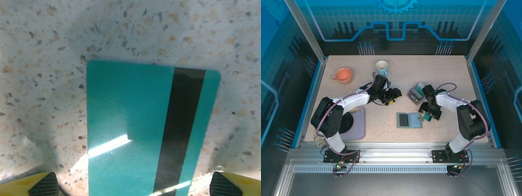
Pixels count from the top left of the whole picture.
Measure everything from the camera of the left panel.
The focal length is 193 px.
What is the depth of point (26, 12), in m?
0.069
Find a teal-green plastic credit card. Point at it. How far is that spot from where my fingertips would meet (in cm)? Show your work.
Where the fingertips would meet: pixel (134, 182), depth ≈ 9.3 cm
Teal-green plastic credit card: pixel (145, 138), depth ≈ 9.0 cm
Forward = object depth − fingertip depth = 9.0 − 9.3 = -0.3 cm
Right of the fingertips ≈ 0.5 cm
Down from the fingertips ≈ -2.1 cm
Total distance = √(forward² + right² + down²) = √((-0.3)² + 0.5² + (-2.1)²) = 2.2 cm
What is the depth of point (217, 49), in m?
0.072
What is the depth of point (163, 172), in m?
0.098
